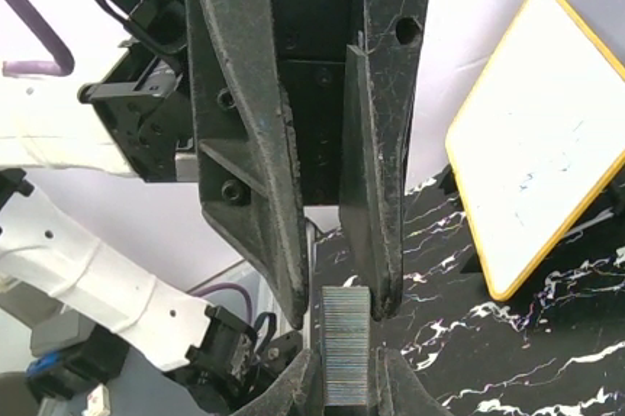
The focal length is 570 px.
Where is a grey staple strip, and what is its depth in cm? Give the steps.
Pixel: (344, 308)
Edge pixels: (346, 287), (346, 405)
Size in the image = 405 - 287 = 118 px
Physical size ≈ 3.0 cm
Distance = focal length × physical size / size in the image = 570 × 3.0 / 118 = 14.5 cm
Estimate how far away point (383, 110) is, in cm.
15.4
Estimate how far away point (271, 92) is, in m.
0.147
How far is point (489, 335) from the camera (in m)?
0.542
